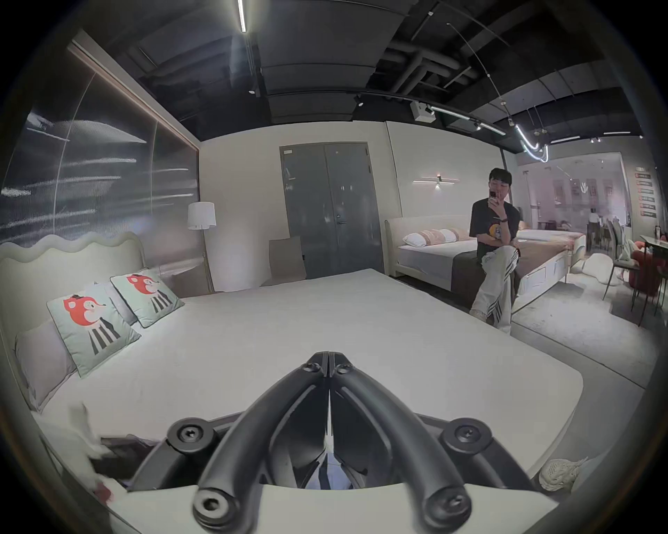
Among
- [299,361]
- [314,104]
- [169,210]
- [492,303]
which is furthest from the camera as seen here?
[314,104]

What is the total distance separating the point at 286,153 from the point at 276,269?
1899mm

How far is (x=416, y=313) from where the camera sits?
665mm

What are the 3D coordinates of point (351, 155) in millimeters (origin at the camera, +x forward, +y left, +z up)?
(2868, -276, 1830)

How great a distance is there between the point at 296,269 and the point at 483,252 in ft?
5.844

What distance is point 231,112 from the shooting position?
7.831 ft

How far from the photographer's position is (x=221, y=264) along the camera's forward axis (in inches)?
106.97

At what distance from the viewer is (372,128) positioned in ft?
9.322

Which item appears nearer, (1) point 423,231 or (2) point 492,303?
(2) point 492,303

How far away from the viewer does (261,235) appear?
2807mm

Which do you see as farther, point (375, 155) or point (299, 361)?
point (375, 155)

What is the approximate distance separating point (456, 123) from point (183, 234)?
5.274m

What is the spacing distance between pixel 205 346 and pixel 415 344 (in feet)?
2.262

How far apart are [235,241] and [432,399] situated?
3032 millimetres

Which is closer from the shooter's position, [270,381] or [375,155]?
[270,381]

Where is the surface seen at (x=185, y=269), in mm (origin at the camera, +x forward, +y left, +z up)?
(2005, 1837, -14)

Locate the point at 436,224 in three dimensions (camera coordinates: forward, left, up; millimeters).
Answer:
(3036, -1751, 752)

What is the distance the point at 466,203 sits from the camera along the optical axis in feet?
10.978

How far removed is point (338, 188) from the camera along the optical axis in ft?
9.590

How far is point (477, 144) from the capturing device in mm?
3225

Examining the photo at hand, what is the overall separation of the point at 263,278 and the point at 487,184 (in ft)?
16.702

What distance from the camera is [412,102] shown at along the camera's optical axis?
2.806 metres

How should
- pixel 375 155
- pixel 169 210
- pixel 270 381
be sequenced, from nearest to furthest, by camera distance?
pixel 270 381
pixel 169 210
pixel 375 155
